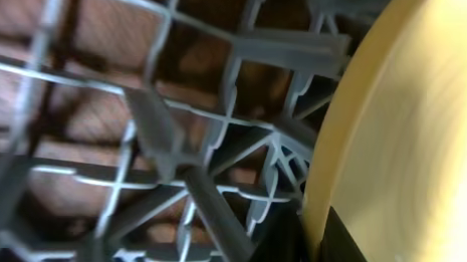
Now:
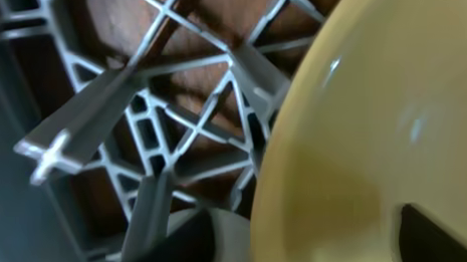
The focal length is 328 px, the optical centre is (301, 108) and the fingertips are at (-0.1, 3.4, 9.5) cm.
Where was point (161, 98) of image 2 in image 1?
[137, 249]
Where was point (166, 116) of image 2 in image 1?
out of view
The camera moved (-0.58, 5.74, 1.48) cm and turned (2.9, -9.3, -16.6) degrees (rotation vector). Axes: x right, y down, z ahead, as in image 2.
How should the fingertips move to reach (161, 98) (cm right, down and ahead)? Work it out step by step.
Match in image 1: (137, 249)
Lens distortion: small
Without the rotation = (137, 249) rotated by (-2.9, 9.3, 16.6) degrees = (163, 215)
Parallax in y = 215 - 98 = 117 px
Pixels from centre = 215 - 108 = 107 px
Depth = (focal length * move down - pixels from centre * move ahead) / parallax = (328 * 5.74 - 107 * 1.48) / 117 = (1882.72 - 158.36) / 117 = 1724.36 / 117 = 14.7 cm
Right of the camera = (x - centre x) * depth / focal length = (161 - 301) * 14.7 / 328 = -6.3 cm
Down from the camera = (y - centre y) * depth / focal length = (98 - 108) * 14.7 / 328 = -0.4 cm
Offset = (right, down, depth) - fingertips = (-6.3, -0.4, 14.7) - (-0.1, 3.4, 9.5) = (-6.2, -3.8, 5.2) cm
Between the fingers? no
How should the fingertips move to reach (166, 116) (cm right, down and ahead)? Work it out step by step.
Match in image 1: out of view, so can't triangulate
Estimated depth ~ 15.1 cm
Right of the camera = (x - centre x) * depth / focal length = (166 - 301) * 15.1 / 328 = -6.2 cm
Down from the camera = (y - centre y) * depth / focal length = (116 - 108) * 15.1 / 328 = 0.4 cm
Offset = (right, down, depth) - fingertips = (-6.2, 0.4, 15.1) - (-0.1, 3.4, 9.5) = (-6.1, -3.0, 5.6) cm
Between the fingers? no
